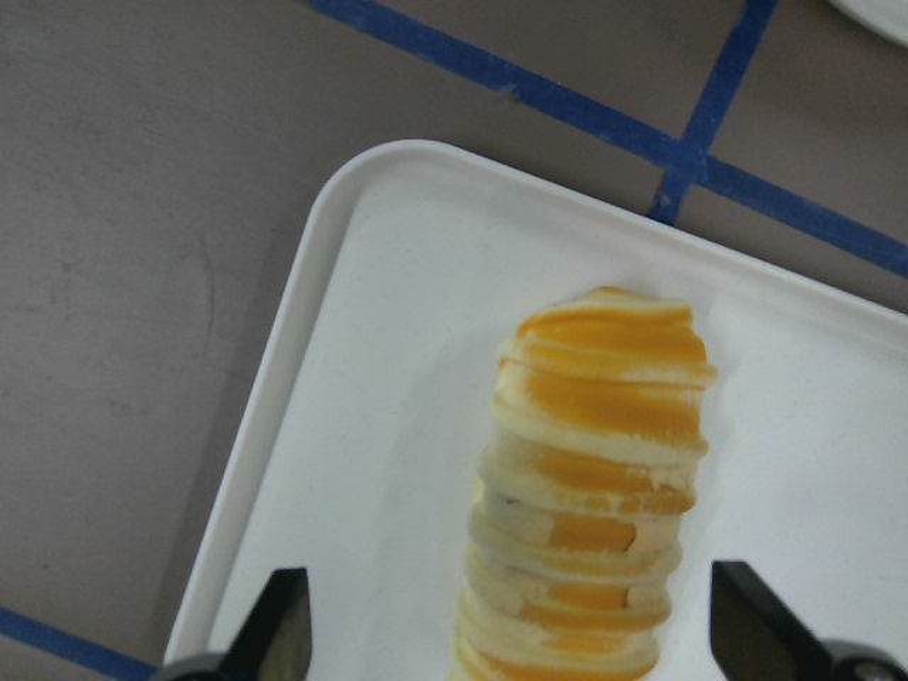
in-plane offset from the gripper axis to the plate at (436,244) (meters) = left by 0.02, up by 0.08
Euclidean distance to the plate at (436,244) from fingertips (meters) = 0.10
